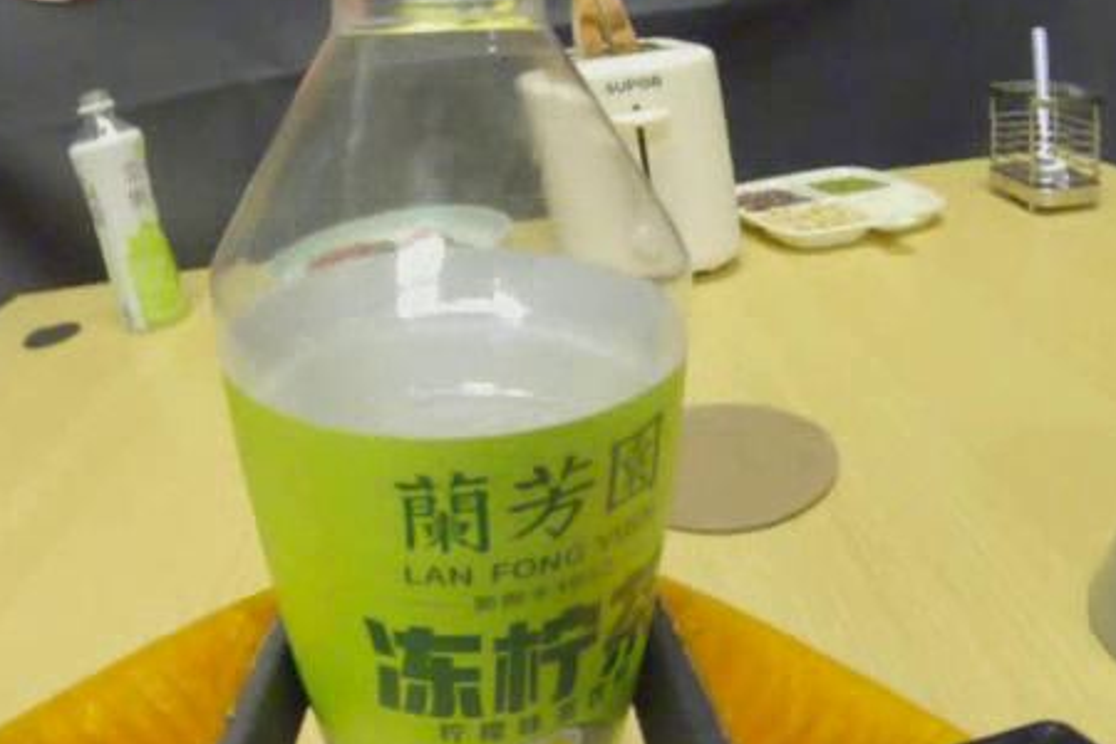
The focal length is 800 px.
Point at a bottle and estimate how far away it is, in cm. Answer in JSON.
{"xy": [447, 266], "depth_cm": 9.0}
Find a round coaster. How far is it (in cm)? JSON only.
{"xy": [757, 460], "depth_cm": 30.6}
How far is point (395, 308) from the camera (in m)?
0.089
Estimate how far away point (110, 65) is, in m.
0.744
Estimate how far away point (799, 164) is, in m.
0.775
